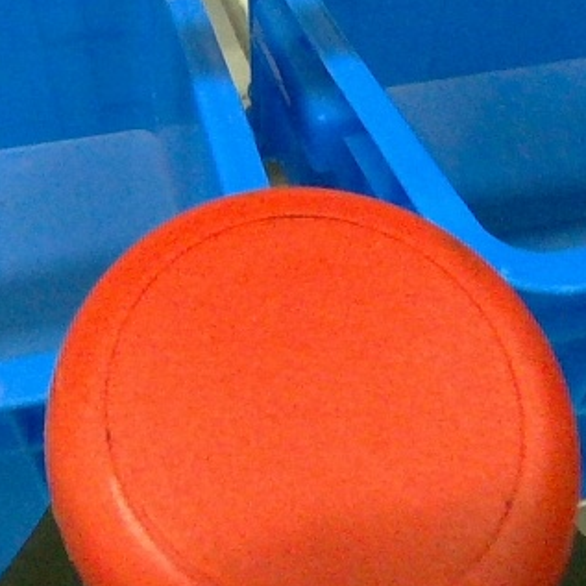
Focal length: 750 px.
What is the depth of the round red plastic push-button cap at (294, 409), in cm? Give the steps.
True size ≈ 4.9 cm
Edges: (48, 409), (572, 409)
Apparent size = 572 - 48 = 524 px
Depth = focal length · true size / apparent size = 750 · 4.9 / 524 = 7.0 cm
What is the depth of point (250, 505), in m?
0.063
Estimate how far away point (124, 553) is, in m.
0.062
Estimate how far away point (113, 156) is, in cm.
49.2
